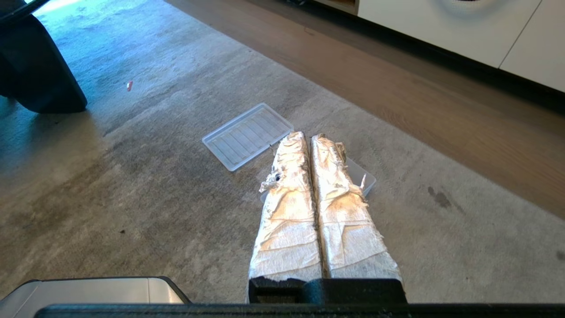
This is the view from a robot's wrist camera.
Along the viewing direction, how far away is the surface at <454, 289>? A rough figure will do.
approx. 0.65 meters
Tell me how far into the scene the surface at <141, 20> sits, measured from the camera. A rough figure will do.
approx. 1.55 meters
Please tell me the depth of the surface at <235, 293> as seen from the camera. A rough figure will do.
approx. 0.67 meters
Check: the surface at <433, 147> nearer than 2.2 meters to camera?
yes
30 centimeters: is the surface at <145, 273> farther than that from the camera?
yes
